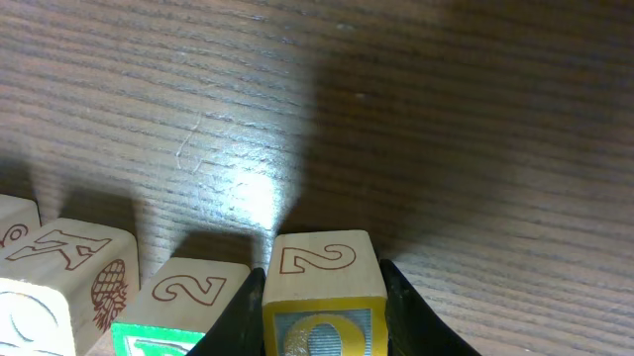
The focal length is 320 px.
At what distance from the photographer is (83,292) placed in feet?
0.295

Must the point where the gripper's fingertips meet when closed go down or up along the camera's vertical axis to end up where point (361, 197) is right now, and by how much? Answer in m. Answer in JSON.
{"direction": "up", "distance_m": 0.029}

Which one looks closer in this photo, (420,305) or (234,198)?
(420,305)

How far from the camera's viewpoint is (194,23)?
8.5 centimetres

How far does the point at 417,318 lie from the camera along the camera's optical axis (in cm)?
6.3

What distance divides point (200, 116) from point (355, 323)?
7.0 cm

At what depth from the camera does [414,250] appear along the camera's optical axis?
0.101m

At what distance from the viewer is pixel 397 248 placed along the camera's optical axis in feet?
0.333

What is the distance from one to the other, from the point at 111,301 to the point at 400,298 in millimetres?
91

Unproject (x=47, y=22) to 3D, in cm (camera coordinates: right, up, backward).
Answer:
(-7.4, 4.3, -8.9)

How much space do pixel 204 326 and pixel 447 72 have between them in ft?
0.306

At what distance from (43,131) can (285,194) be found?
0.080 meters

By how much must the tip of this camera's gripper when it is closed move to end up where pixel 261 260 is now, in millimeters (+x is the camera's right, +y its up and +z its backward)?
(-18, 6, -14)

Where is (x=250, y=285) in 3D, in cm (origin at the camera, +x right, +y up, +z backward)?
(-1.6, -2.7, -8.0)

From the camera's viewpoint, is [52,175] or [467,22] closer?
[467,22]

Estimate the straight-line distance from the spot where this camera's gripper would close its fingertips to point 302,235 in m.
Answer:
0.018

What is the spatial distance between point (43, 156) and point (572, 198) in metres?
0.163

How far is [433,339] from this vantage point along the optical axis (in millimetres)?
57

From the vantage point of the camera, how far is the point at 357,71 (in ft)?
0.277

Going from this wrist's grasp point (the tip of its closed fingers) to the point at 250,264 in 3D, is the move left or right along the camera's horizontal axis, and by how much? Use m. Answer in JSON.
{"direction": "left", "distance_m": 0.022}

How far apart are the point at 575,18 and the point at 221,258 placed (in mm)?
119

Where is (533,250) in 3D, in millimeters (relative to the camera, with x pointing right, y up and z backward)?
(67, -23, -97)

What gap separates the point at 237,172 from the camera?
9.8cm

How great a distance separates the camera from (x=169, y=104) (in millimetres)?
93
